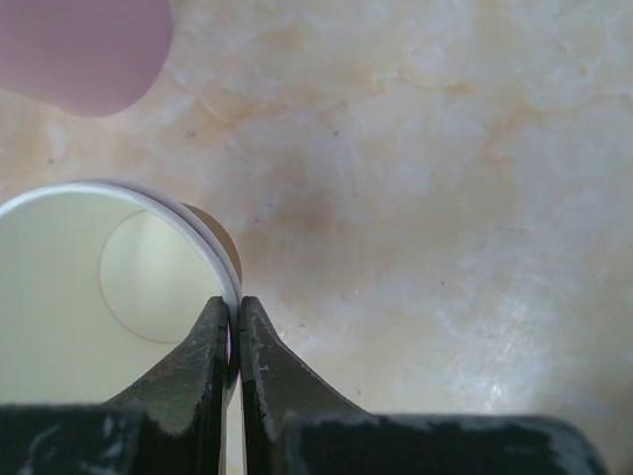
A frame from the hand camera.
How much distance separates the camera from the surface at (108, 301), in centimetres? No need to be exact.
20 centimetres
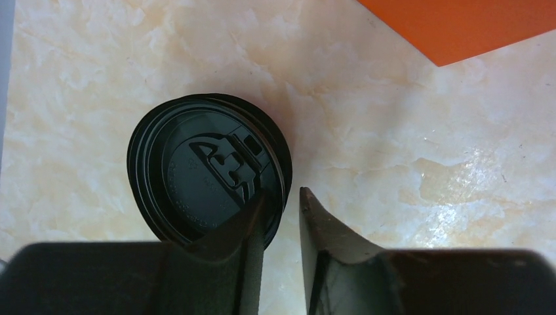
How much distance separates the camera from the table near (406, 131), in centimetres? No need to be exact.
17 centimetres
